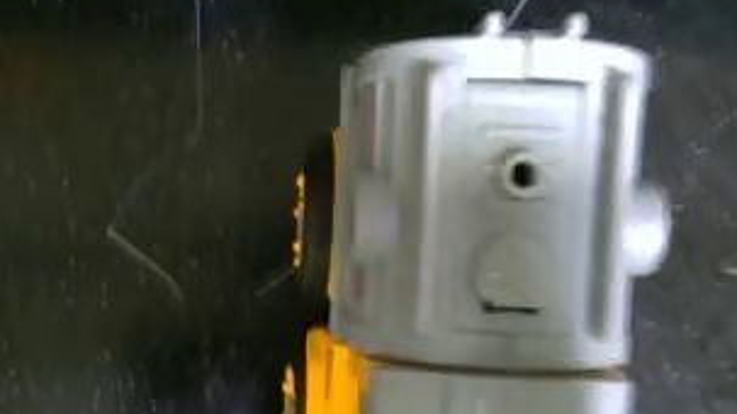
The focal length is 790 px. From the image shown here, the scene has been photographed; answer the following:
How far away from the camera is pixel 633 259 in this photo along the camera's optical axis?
0.12m

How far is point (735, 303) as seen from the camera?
0.19 meters

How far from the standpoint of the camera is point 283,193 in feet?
0.60

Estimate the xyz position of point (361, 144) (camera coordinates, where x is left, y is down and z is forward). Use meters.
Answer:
(0.002, -0.010, 0.127)

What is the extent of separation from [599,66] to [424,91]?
2.5 cm

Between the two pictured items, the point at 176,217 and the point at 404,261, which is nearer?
the point at 404,261

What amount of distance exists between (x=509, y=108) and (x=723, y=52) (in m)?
0.10

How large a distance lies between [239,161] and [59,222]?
4.5 cm

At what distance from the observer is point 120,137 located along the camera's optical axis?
0.18 meters

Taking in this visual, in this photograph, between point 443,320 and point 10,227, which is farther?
point 10,227

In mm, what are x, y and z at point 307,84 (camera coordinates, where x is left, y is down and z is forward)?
(15, -28, 185)

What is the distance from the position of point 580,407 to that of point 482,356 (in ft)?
0.05

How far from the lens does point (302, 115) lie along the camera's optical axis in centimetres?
18.5

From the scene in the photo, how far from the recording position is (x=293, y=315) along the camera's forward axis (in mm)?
182

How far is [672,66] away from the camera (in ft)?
0.64

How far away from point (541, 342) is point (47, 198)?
0.387 ft

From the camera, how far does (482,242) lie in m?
0.12

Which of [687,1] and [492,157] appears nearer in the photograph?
[492,157]

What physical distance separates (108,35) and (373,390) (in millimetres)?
109

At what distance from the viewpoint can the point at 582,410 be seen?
0.12m

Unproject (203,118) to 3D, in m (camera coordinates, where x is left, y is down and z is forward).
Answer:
(0.039, -0.020, 0.182)
